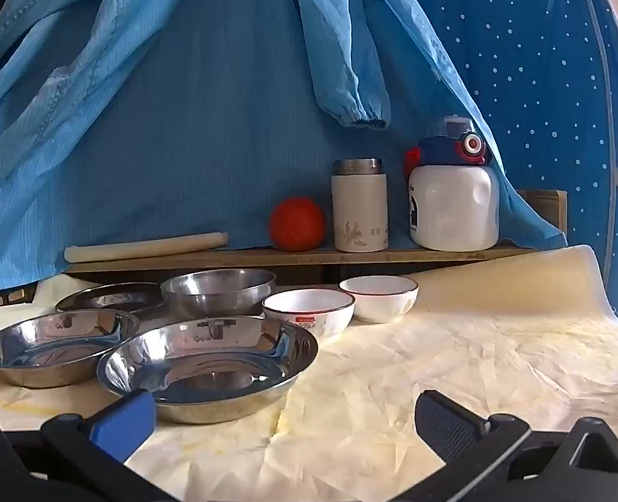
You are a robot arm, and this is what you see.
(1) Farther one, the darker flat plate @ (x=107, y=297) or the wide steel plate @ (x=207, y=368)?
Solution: darker flat plate
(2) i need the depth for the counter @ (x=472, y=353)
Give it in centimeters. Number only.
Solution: 31.3
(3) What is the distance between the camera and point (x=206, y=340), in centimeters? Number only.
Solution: 34.1
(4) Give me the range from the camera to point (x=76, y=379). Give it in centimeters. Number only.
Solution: 27.2
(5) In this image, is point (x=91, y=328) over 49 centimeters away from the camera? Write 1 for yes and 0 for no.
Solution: 0
